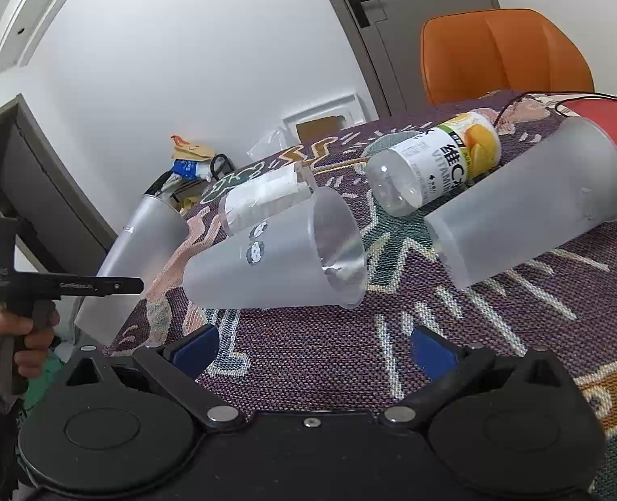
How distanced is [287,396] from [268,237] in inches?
4.32

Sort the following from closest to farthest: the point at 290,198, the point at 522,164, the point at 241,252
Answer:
the point at 522,164
the point at 241,252
the point at 290,198

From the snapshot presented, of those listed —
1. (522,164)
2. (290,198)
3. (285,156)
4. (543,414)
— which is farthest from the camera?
(285,156)

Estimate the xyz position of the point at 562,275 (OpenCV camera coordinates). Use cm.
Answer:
(17.3, 1.6, 15.1)

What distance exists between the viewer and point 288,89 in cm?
154.7

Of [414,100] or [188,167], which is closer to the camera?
[414,100]

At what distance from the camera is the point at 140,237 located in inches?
12.78

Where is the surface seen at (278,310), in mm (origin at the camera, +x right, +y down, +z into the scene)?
(-26, 51, 252)

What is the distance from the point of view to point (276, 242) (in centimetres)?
19.6

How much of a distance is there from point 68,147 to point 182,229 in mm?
2646

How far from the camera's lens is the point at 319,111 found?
159.7cm

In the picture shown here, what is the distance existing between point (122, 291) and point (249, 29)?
1.646 metres

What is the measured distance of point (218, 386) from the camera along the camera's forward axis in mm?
216

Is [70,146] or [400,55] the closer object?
[400,55]

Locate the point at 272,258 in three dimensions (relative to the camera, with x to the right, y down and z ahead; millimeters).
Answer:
(-24, 5, 197)

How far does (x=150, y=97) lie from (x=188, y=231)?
1.834 metres

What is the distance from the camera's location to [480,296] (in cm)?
17.7

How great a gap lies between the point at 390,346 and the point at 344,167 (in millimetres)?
271

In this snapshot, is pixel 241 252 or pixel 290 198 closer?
pixel 241 252

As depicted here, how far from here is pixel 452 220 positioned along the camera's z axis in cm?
17.0

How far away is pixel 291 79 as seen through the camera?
1.505 metres

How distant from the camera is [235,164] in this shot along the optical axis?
1.920 meters

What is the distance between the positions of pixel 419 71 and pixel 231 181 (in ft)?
4.440
